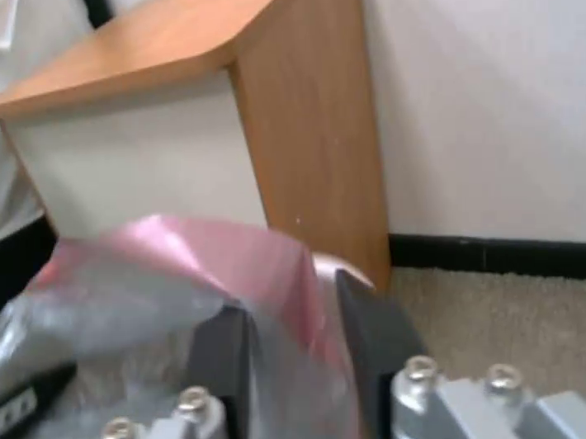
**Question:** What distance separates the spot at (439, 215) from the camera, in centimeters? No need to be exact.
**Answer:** It's about 69 centimeters away.

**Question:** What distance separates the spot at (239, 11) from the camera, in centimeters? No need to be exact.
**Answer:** It's about 37 centimeters away.

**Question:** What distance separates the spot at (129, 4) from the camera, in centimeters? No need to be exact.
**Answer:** It's about 74 centimeters away.

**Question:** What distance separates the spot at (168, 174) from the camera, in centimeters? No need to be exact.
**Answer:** It's about 41 centimeters away.

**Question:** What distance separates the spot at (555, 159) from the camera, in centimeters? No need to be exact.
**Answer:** It's about 57 centimeters away.

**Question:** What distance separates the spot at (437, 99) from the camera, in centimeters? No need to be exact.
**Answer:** It's about 60 centimeters away.

